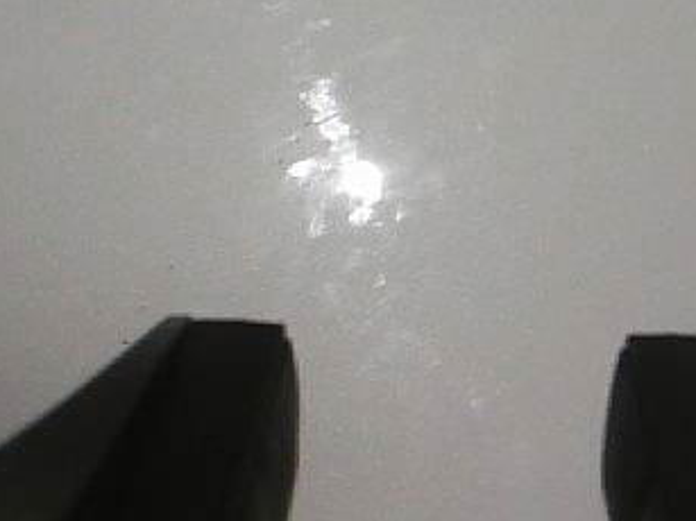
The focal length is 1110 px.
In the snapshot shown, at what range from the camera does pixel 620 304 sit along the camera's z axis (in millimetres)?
364

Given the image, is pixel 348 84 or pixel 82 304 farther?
pixel 348 84

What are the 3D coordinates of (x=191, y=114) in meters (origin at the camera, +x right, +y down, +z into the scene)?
(-0.058, -0.054, 0.415)

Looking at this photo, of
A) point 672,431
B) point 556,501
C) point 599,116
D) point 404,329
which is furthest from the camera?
point 599,116

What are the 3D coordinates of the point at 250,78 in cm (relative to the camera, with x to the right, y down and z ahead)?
(-3.7, -6.9, 41.9)

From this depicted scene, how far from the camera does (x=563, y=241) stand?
37.6 centimetres

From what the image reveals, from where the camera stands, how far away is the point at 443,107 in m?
0.40

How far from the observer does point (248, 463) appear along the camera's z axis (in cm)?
9.8

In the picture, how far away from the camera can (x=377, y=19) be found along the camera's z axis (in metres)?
0.42

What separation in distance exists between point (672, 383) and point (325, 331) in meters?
0.27

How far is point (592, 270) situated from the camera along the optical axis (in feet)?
1.21

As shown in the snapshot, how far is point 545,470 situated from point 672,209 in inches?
3.97

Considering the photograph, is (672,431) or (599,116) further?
(599,116)

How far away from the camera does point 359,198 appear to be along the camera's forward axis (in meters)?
0.39

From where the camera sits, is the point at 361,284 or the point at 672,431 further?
the point at 361,284

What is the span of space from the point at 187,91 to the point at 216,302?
3.44 inches

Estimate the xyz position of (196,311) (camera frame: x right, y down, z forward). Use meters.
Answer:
(-0.050, 0.016, 0.381)

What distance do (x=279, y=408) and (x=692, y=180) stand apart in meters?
0.30

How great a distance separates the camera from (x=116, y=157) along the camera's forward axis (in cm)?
41.0

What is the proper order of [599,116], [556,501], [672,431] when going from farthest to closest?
1. [599,116]
2. [556,501]
3. [672,431]

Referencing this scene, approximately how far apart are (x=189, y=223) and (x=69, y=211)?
0.04 m

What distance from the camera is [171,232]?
1.295 ft

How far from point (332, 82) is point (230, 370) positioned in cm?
31.3
